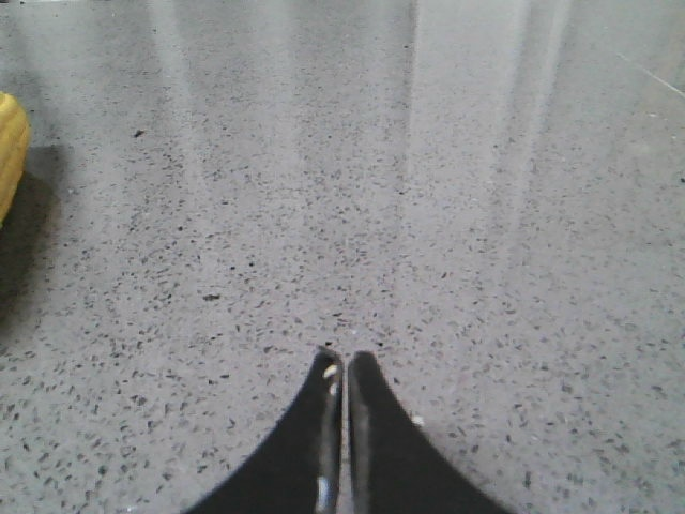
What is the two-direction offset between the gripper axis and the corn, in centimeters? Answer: 14.7 centimetres to the left, 3.6 centimetres up.
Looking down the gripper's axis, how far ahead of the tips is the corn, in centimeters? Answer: 14.4 centimetres.
